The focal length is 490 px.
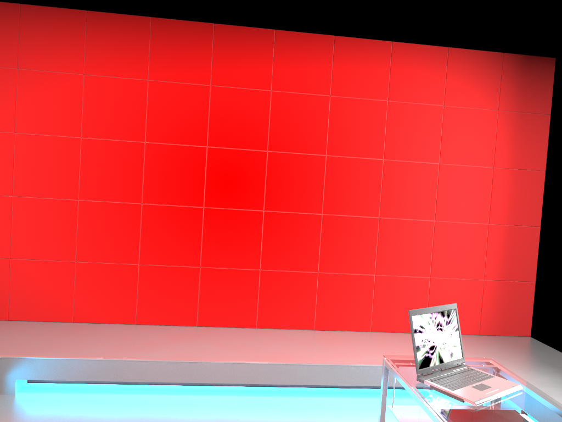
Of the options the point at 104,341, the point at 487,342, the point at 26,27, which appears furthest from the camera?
the point at 487,342

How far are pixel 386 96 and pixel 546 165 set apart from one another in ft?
5.18

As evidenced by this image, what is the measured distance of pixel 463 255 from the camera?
4.30 m

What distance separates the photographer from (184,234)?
402cm

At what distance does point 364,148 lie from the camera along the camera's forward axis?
13.6 feet

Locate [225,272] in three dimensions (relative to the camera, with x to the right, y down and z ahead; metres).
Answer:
(-0.47, 0.51, 4.08)

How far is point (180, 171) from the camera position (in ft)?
13.1

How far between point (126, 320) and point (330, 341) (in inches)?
66.0

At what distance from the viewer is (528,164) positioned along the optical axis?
4.32m

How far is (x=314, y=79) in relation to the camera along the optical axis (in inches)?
160

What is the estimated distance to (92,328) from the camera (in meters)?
3.85

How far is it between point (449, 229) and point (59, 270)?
10.8ft

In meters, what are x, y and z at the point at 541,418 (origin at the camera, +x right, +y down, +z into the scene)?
(0.93, 0.74, 1.74)

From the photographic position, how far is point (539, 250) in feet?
14.3

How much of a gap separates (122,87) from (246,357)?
2.32 meters

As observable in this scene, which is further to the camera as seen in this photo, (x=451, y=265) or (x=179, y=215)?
(x=451, y=265)

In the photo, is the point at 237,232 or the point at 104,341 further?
the point at 237,232

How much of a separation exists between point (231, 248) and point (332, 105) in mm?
1470

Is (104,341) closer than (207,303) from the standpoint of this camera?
Yes

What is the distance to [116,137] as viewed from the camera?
154 inches

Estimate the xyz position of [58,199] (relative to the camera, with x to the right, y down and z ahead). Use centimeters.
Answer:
(-178, -9, 390)

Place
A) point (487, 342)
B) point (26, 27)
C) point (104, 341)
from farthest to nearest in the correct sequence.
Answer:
point (487, 342) → point (26, 27) → point (104, 341)

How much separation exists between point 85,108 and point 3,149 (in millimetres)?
717
